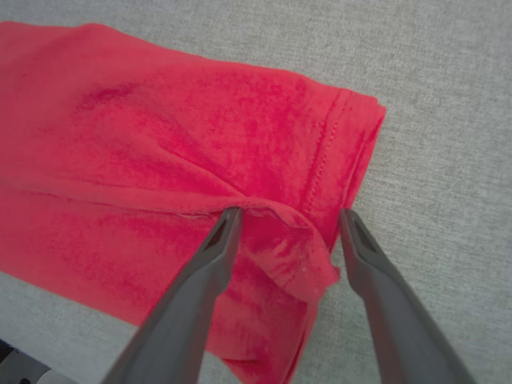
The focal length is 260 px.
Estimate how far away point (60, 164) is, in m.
0.139
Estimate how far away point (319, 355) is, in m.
0.115
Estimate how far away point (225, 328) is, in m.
0.118
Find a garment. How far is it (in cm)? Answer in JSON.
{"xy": [115, 135], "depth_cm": 13.3}
